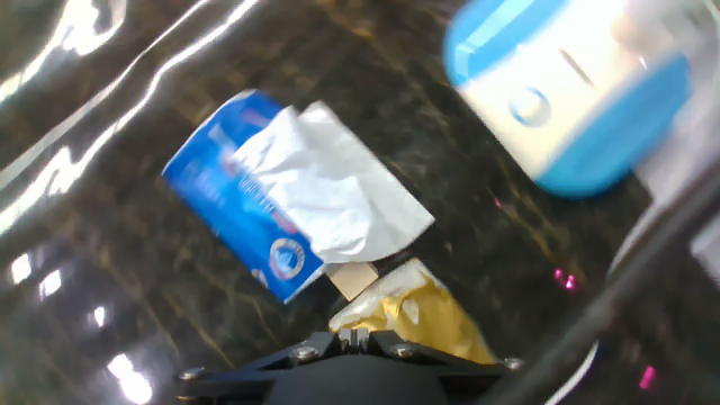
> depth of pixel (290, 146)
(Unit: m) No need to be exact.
0.37m
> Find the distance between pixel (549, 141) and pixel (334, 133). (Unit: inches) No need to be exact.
7in
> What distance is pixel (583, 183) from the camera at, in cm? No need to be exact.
41cm
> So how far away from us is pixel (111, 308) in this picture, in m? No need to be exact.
0.43m
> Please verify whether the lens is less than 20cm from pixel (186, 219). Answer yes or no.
No
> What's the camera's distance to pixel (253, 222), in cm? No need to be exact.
38cm
